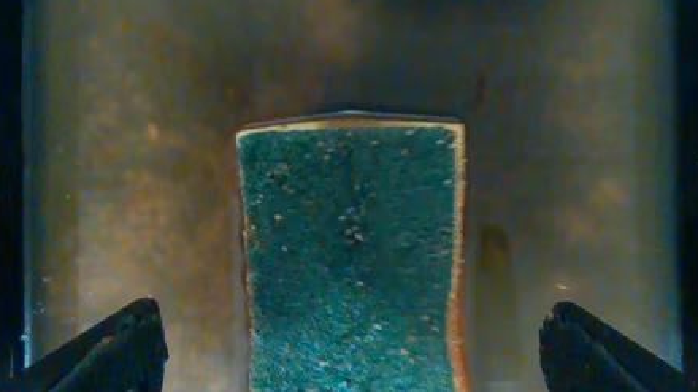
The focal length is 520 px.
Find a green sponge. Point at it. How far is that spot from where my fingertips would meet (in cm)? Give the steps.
Where the fingertips would meet: pixel (349, 329), depth ≈ 9.5 cm
Green sponge: pixel (351, 273), depth ≈ 11.6 cm
Ahead = object depth - fingertip depth = 11.6 - 9.5 = 2.1 cm
Right of the fingertips ≈ 0.0 cm
Down from the fingertips ≈ -0.5 cm
Distance = √(ahead² + right² + down²) = √(2.1² + 0.0² + (-0.5)²) = 2.2 cm
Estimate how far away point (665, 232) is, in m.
0.138
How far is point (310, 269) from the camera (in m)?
0.117
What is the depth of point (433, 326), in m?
0.115
